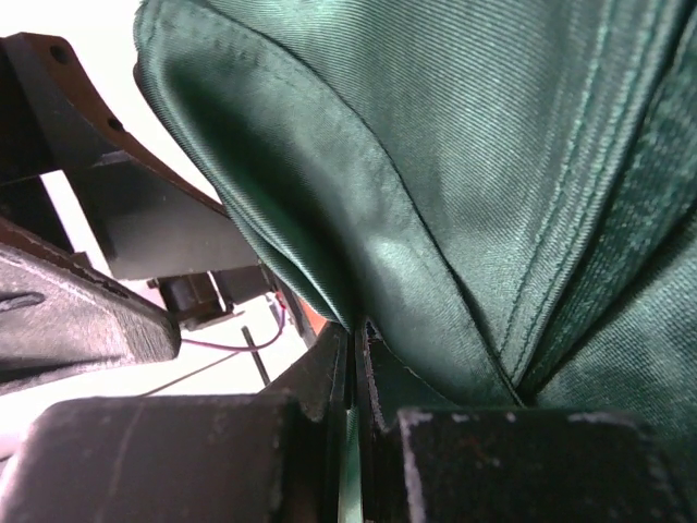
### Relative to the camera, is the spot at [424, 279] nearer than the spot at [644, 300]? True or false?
false

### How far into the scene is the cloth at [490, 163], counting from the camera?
Roughly 2.9in from the viewpoint.

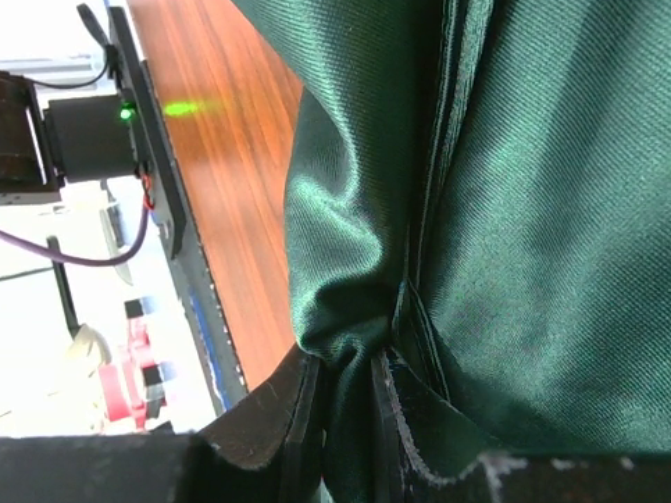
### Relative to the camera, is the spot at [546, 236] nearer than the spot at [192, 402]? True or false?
true

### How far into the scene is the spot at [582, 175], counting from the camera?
Roughly 3.4in from the viewpoint.

